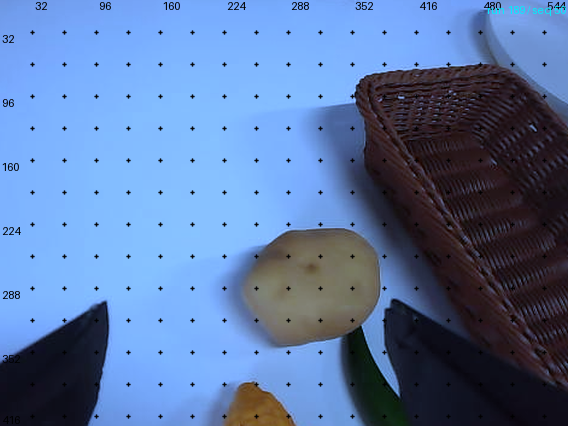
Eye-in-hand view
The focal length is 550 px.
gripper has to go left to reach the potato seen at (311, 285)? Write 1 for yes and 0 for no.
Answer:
0
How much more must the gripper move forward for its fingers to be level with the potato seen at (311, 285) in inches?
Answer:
5.7
